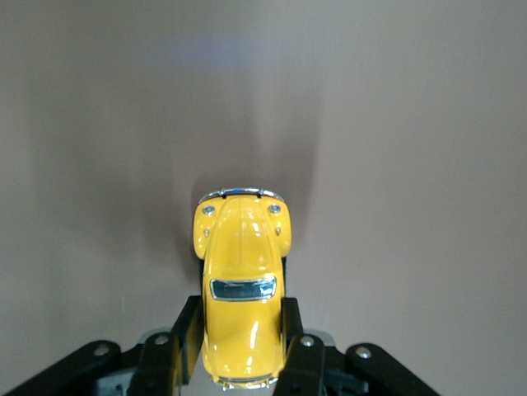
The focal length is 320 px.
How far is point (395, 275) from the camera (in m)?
0.184
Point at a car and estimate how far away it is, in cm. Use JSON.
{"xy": [242, 224], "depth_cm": 14.4}
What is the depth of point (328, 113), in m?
0.159
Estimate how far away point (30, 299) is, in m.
0.163
